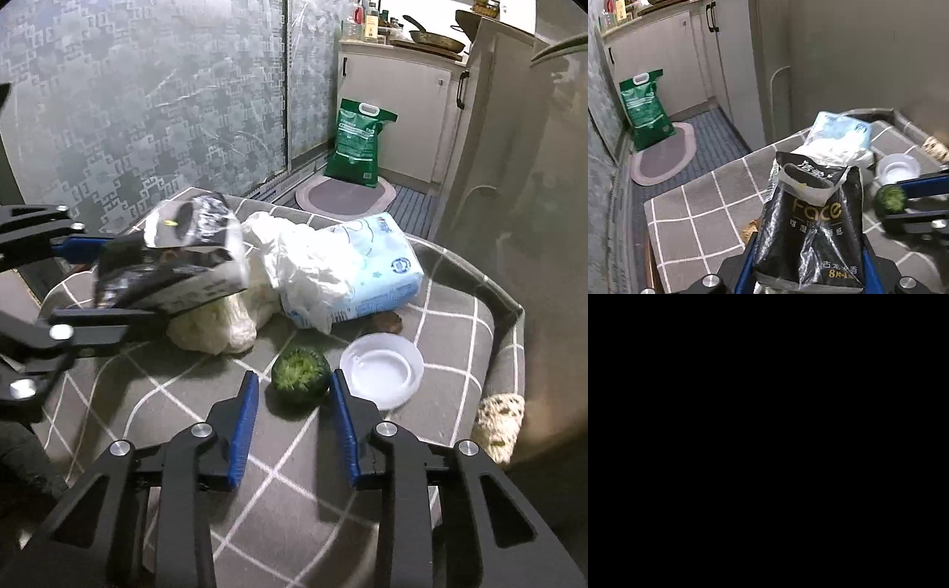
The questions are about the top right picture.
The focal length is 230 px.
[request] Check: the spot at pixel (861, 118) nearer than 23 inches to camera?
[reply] yes
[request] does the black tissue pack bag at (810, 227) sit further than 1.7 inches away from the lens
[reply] yes
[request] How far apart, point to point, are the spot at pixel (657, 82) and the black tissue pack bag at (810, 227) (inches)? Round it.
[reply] Straight-line distance, the spot at pixel (657, 82) to the black tissue pack bag at (810, 227): 54 inches.
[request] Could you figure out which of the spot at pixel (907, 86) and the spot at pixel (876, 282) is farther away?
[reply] Between the spot at pixel (907, 86) and the spot at pixel (876, 282), the greater distance from the camera belongs to the spot at pixel (907, 86).
